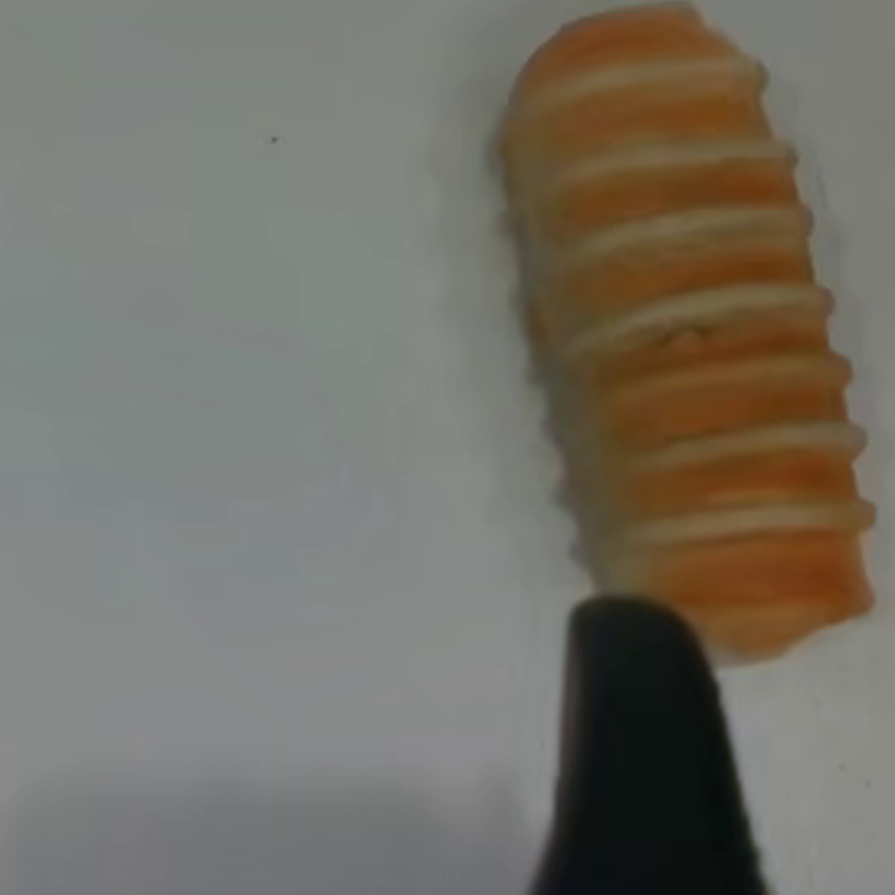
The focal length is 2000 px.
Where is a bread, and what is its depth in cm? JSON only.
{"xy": [686, 339], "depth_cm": 42.5}
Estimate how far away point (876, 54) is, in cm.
48.8
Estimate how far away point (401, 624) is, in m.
0.449
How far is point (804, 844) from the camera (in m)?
0.435
